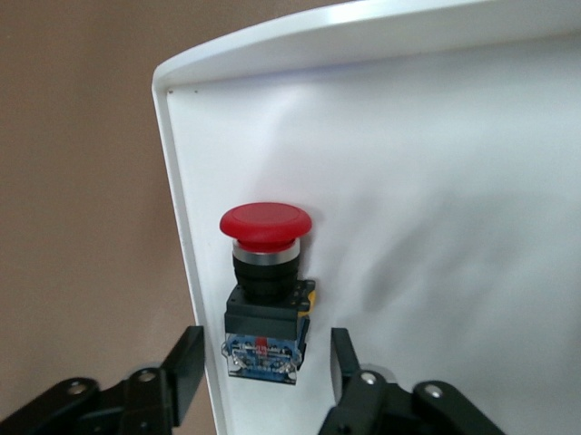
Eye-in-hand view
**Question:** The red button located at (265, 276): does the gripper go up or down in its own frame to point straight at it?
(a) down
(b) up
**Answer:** b

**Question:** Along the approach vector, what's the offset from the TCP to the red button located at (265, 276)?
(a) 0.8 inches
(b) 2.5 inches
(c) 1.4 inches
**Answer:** a

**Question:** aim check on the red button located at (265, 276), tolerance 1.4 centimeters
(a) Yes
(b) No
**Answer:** b

